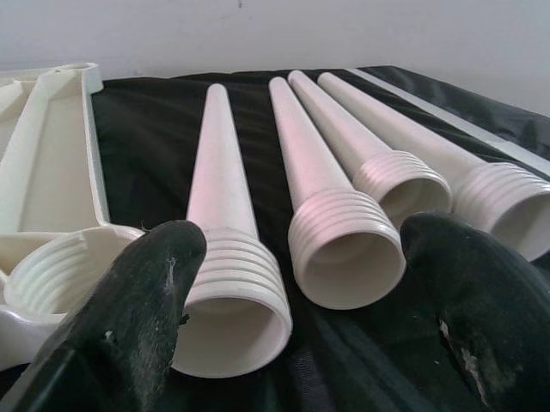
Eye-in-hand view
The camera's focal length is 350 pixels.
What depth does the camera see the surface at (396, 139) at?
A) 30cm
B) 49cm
A)

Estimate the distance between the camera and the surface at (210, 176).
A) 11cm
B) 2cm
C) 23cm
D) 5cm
C)

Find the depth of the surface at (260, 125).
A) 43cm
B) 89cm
A)

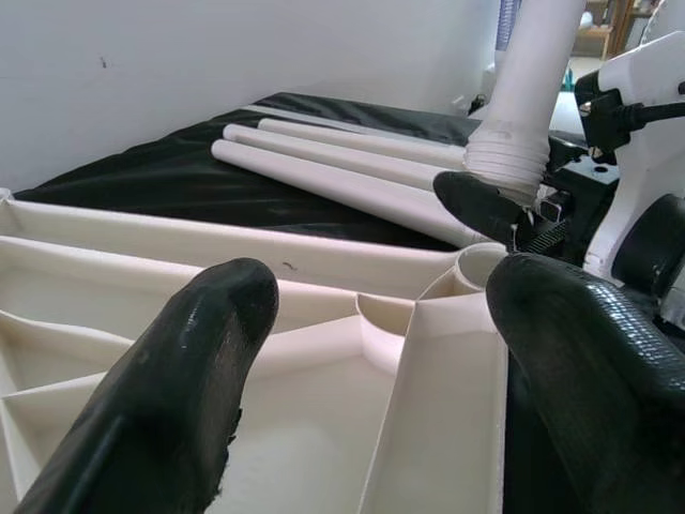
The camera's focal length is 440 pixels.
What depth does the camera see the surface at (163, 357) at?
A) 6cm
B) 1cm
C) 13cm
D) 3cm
A)

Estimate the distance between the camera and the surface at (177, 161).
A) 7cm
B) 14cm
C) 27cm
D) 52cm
D)

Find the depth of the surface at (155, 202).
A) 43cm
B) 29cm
A)

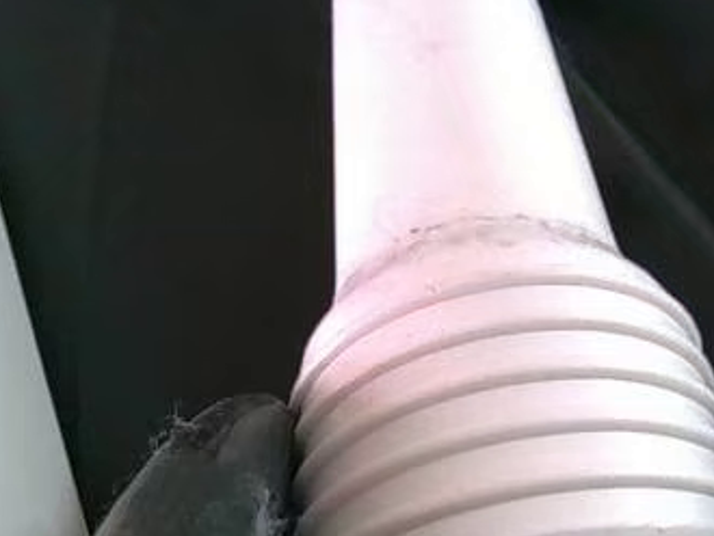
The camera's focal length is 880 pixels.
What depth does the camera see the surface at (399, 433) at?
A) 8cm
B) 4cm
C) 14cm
A)

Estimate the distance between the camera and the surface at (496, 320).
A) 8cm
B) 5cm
A)

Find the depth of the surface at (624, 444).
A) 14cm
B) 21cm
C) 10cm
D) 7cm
D)

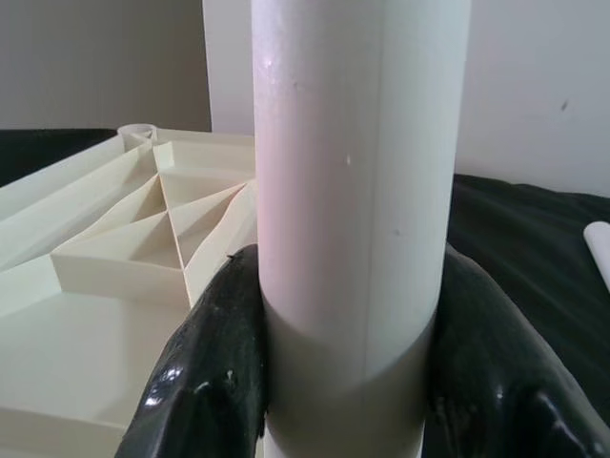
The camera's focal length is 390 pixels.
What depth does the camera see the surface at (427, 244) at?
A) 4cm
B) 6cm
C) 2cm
B)

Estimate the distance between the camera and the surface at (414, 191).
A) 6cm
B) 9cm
A)

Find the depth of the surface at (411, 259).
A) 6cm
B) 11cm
A)

